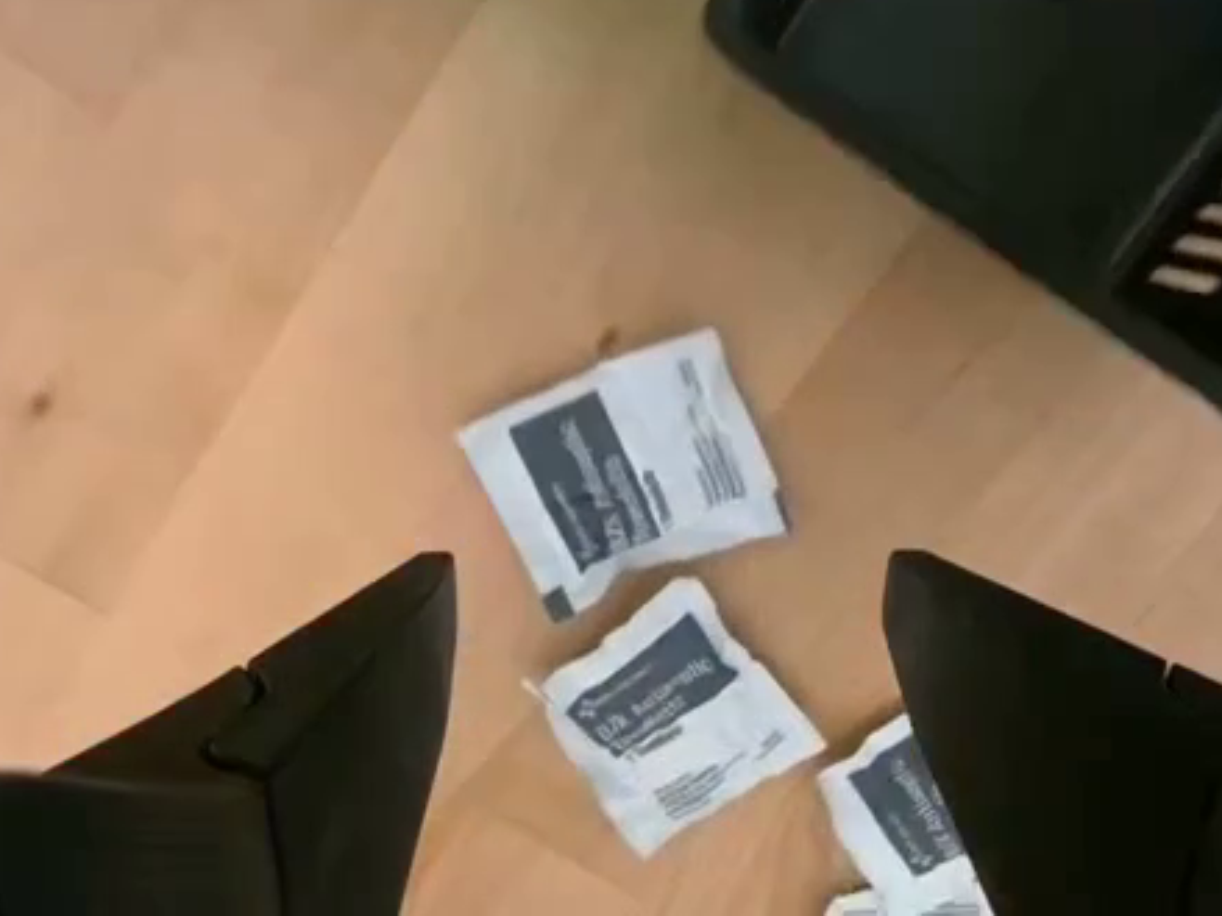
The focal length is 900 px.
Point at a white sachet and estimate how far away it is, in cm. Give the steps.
Pixel: (677, 722)
Edge pixels: (593, 783), (754, 659)
Size in pixels = √((754 − 593)² + (783 − 659)²) = 203 px
Physical size ≈ 4.7 cm
Depth = focal length × physical size ÷ size in pixels = 900 × 4.7 ÷ 203 = 20.8 cm
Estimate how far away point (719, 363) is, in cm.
18.1
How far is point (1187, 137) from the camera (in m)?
0.17
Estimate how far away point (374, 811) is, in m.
0.08
